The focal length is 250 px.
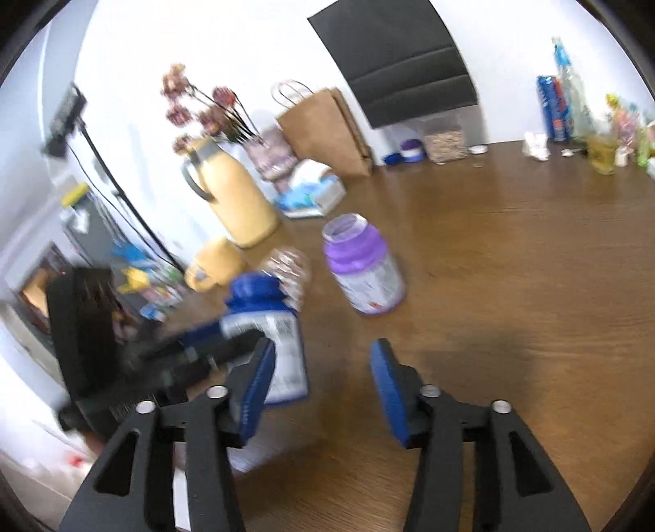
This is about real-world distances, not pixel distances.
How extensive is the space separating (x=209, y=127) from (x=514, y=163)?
722 mm

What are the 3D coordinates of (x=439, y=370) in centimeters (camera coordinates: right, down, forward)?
(9.9, 8.0, 18.9)

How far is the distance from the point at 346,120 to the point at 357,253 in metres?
0.503

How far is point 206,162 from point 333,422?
1.964ft

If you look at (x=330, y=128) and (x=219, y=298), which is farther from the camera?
(x=330, y=128)

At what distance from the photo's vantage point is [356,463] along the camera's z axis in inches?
6.34

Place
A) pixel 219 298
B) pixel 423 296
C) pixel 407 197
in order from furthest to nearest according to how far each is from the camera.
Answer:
pixel 219 298
pixel 407 197
pixel 423 296

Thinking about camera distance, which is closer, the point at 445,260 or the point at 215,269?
the point at 445,260

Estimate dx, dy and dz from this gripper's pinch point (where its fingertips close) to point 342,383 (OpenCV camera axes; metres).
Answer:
(0.017, 0.065, 0.098)

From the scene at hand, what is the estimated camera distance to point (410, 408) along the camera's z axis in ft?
0.232

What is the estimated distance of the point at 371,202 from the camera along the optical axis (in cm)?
49.2

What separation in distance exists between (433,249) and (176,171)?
1264mm

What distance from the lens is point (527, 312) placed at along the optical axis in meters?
0.175

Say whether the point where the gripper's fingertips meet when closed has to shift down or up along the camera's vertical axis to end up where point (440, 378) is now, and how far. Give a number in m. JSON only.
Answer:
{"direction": "down", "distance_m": 0.048}

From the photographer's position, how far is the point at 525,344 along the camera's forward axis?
158 millimetres

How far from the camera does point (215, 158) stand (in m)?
0.528

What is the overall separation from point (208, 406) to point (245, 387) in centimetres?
1.6

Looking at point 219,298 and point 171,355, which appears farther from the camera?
point 219,298

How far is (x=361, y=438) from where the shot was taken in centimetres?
17.7

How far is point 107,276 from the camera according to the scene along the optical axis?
0.156 m

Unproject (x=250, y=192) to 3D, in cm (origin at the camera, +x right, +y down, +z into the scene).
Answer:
(-18.5, -21.2, 58.9)

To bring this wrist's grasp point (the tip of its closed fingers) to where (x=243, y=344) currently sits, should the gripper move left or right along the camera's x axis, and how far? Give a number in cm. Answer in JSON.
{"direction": "left", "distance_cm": 5.3}

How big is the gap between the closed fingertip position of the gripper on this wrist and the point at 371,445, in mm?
112

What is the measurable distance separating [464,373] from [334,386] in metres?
0.122

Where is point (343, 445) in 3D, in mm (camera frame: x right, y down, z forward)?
(17, 141, 178)

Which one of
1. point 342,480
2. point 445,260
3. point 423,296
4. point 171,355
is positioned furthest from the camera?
point 445,260

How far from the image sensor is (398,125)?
1.805 feet
